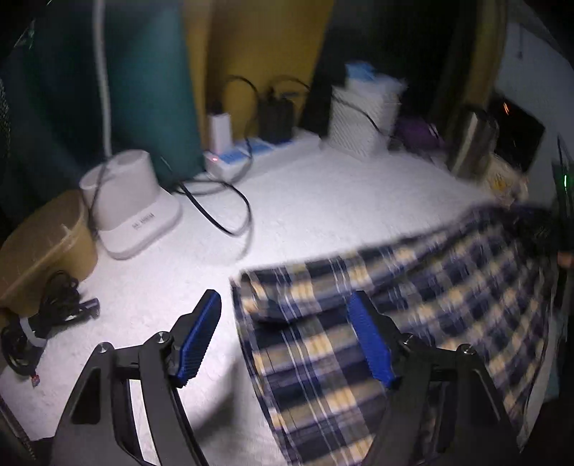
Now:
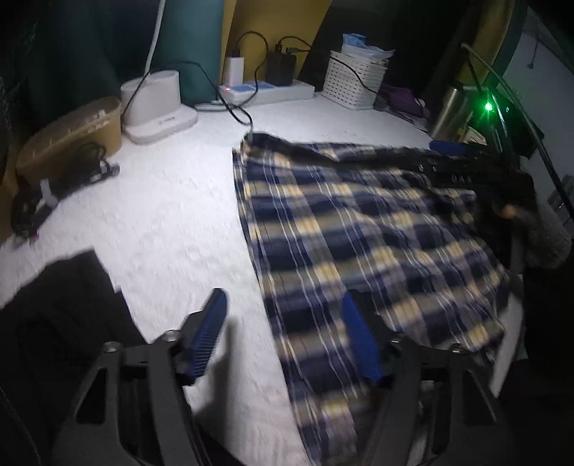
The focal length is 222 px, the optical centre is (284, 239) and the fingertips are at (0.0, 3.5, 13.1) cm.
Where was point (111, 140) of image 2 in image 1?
[83, 259]
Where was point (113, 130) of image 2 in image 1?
[82, 247]
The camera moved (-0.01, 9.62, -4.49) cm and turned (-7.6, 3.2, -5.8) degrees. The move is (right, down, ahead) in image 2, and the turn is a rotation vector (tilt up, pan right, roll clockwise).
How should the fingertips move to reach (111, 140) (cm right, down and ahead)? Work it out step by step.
In image 1: (83, 259)
Lens distortion: too large to triangulate
Estimated depth ≈ 18.0 cm
Right of the camera ≈ -20.3 cm
Down from the camera ≈ -11.7 cm
Offset = (right, down, depth) - fingertips = (-20.3, -11.7, 18.0) - (0.0, 3.5, 13.1) = (-20.3, -15.2, 4.9) cm
Between the fingers? no
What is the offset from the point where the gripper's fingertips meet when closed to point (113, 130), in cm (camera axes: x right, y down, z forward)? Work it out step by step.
In image 1: (82, 247)
Lens distortion: too large to triangulate
Estimated depth ≈ 17.4 cm
Right of the camera ≈ -19.8 cm
Down from the camera ≈ -12.7 cm
Offset = (right, down, depth) - fingertips = (-19.8, -12.7, 17.4) - (0.0, 3.5, 13.1) = (-19.8, -16.2, 4.3) cm
Between the fingers? no
